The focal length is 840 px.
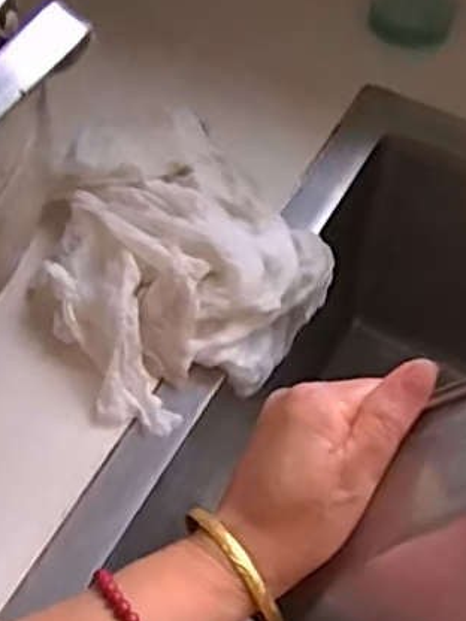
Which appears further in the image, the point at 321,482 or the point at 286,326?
the point at 286,326

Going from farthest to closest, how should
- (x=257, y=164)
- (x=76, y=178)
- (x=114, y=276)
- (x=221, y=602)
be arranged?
(x=257, y=164)
(x=76, y=178)
(x=114, y=276)
(x=221, y=602)

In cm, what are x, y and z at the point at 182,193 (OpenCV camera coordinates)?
(-2.6, -6.1, 44.3)

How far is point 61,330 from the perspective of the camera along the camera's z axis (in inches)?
16.24

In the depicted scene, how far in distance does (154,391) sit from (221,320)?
0.048m

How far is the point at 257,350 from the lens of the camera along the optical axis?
418 millimetres

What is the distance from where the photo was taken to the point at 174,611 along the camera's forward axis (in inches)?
12.29

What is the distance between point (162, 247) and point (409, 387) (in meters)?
0.138

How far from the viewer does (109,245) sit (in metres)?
0.423

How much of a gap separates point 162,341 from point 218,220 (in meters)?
0.075

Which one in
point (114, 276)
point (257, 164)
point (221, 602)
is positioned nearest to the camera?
point (221, 602)

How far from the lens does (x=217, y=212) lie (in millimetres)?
444

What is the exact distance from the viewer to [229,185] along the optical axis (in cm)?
45.1

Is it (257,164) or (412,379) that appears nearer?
(412,379)

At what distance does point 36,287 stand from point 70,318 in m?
0.037

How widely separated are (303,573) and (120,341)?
0.140 m

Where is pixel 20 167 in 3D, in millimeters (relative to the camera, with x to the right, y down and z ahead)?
(-84, -56, 336)

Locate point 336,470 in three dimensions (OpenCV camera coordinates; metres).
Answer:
(0.040, 0.063, 0.325)

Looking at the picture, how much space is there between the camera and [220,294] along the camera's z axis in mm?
406

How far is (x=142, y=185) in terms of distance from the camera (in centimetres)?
44.6

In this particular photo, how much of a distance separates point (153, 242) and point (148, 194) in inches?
1.91

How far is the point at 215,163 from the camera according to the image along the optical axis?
461 mm

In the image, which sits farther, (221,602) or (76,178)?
(76,178)
